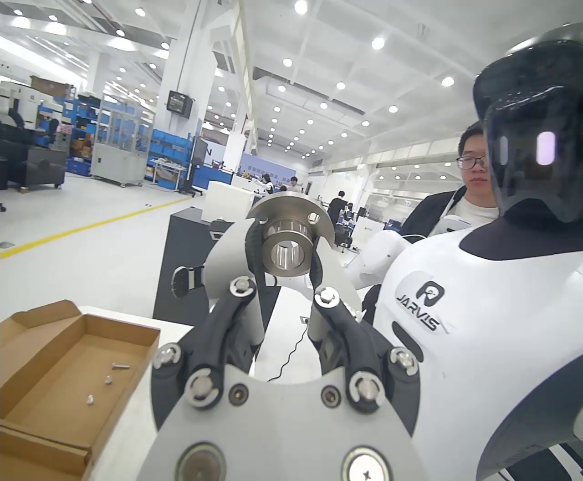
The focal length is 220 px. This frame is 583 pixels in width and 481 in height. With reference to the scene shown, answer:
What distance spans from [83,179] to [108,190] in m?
0.824

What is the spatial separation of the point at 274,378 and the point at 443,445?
151.6cm

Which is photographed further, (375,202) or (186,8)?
(375,202)

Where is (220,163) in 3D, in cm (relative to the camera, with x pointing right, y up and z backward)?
(-216.9, 271.6, -736.4)

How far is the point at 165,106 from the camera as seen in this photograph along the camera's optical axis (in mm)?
5001

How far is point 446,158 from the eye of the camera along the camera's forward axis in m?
6.326

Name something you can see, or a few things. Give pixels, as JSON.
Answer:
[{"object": "flanged metal bushing", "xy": [286, 244]}]

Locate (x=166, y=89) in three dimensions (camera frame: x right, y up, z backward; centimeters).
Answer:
(-272.4, 359.1, -485.9)

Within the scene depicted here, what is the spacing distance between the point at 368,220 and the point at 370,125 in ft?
10.798

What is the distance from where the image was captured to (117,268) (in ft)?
6.875

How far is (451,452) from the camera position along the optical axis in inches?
8.74

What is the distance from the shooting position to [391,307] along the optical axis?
32.2 centimetres

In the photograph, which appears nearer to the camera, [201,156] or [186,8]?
[186,8]

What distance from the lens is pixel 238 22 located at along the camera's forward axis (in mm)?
4565

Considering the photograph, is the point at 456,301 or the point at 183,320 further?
the point at 183,320

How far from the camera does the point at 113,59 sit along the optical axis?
5.633m

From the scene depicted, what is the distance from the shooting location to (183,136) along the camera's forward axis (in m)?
5.347

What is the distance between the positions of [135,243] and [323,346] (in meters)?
3.262
